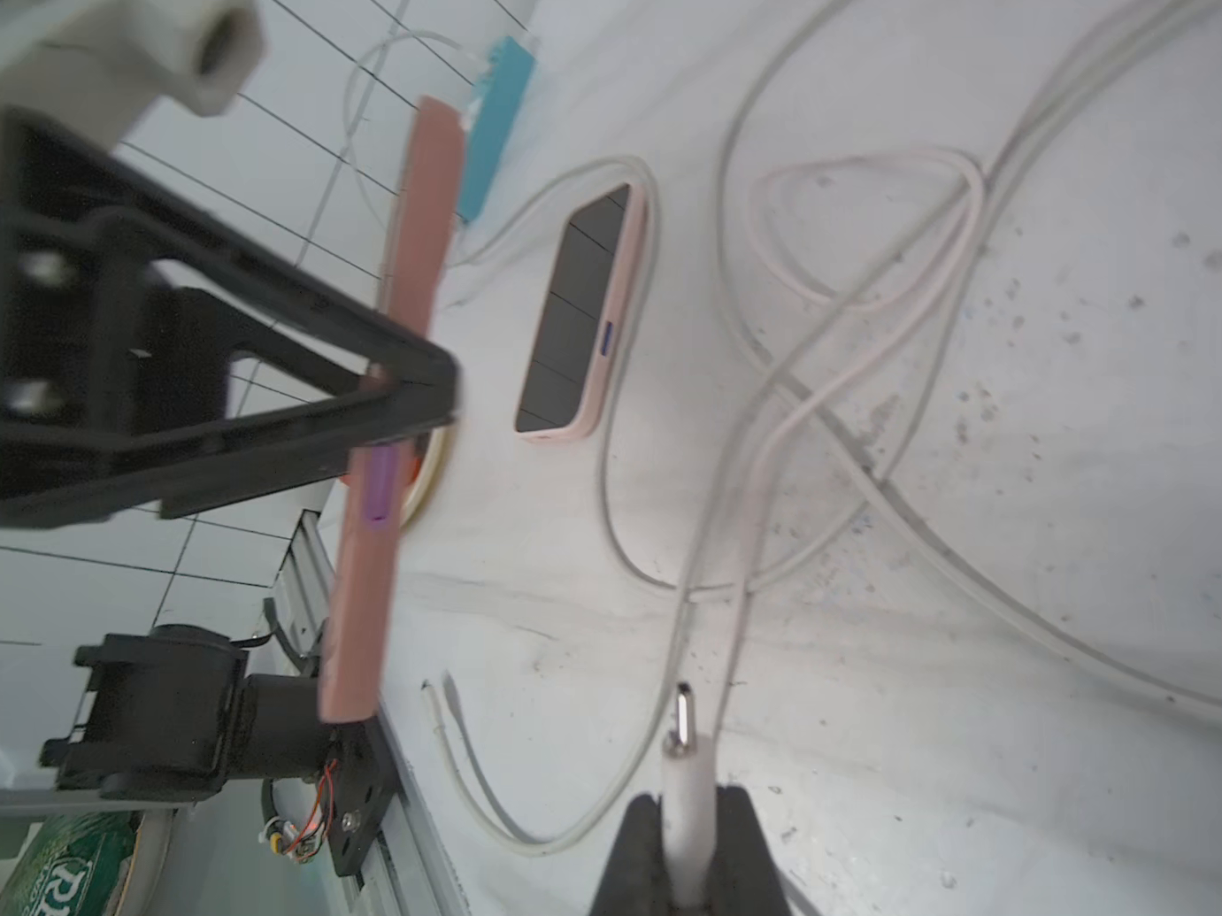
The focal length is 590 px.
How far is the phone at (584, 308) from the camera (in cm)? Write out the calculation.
Actual size ≈ 15.2 cm
Endpoints: (551, 441), (614, 189)
Size in the image = √((614 - 551)² + (441 - 189)²) = 260 px
Distance = focal length · actual size / size in the image = 590 · 15.2 / 260 = 34.5 cm
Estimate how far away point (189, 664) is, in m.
0.358
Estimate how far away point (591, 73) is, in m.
0.467
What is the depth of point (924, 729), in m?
0.174
